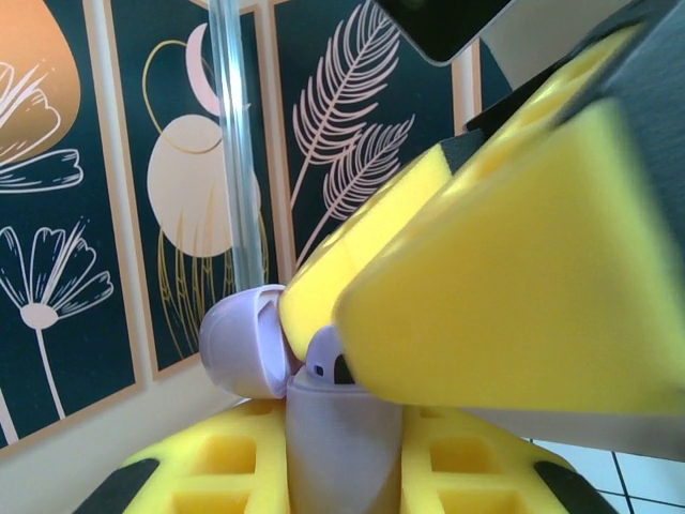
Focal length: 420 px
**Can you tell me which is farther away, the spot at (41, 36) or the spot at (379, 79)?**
the spot at (379, 79)

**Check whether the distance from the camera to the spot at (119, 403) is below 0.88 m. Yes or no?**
yes

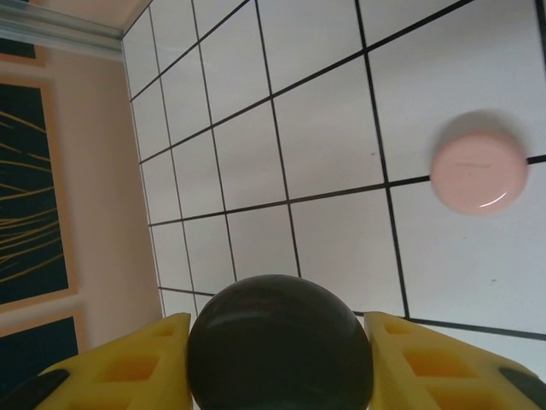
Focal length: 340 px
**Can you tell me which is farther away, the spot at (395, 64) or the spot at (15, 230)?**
the spot at (15, 230)

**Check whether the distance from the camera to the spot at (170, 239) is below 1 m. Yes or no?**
yes

